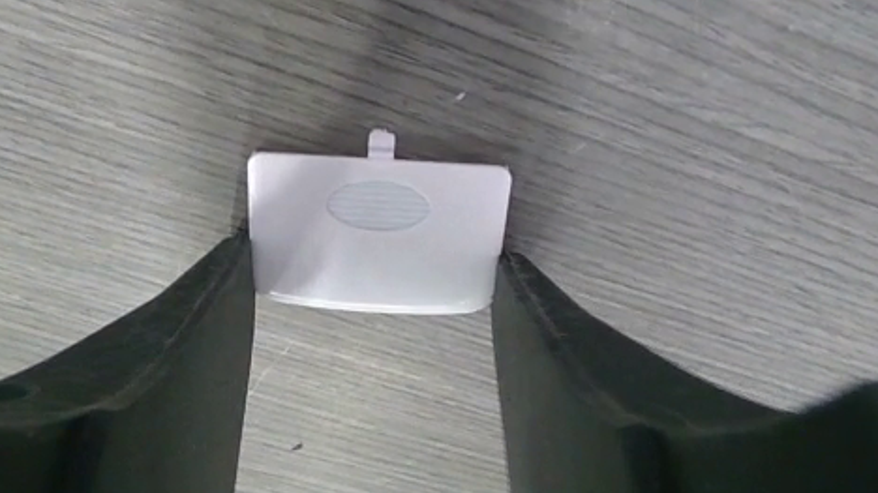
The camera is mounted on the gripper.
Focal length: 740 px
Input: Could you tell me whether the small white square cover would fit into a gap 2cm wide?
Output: Nope
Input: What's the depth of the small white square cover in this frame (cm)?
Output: 14.1cm
